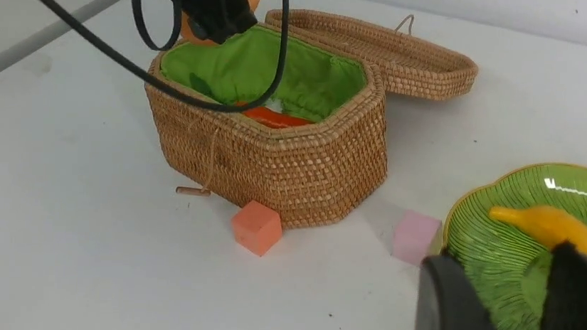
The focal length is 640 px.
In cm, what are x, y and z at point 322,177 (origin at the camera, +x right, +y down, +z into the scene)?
(2.8, 1.2, 62.4)

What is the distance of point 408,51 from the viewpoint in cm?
80.7

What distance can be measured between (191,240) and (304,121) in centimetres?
18.6

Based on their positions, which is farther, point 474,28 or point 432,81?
point 474,28

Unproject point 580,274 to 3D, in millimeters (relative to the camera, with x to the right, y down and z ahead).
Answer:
(43, 16, 101)

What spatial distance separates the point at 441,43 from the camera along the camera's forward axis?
92.1 centimetres

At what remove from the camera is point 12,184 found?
79.0 cm

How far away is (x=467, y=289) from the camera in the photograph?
0.100m

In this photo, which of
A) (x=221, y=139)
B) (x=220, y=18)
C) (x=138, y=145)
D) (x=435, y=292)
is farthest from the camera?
(x=138, y=145)

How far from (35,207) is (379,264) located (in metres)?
0.409

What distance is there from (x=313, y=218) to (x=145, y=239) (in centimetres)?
18.3

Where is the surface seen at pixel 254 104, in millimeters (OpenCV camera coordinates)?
(-43, -66, 700)

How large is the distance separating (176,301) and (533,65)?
54.6cm

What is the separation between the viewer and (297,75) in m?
0.750

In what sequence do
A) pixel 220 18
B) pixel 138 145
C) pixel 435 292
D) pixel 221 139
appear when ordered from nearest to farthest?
pixel 435 292
pixel 220 18
pixel 221 139
pixel 138 145

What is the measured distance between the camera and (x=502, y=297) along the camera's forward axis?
23.07 inches

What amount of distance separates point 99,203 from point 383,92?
0.351m

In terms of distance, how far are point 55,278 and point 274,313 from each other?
239 millimetres

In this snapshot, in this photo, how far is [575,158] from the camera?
0.711 metres

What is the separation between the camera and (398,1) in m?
1.017

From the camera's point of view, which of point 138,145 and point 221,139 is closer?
point 221,139

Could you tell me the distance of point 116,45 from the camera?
3.406ft

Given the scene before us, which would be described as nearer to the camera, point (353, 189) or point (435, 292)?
point (435, 292)
